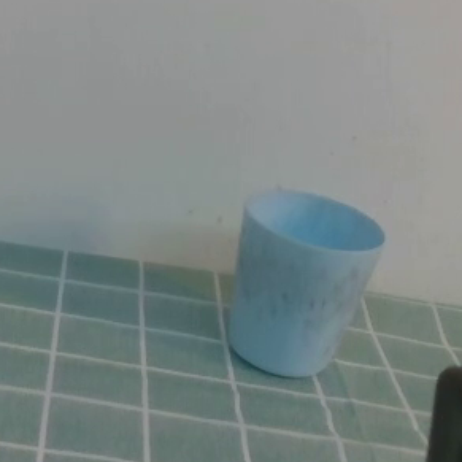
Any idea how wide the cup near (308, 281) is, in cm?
7 centimeters
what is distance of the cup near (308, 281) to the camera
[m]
0.50 meters
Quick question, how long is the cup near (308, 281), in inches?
4 inches
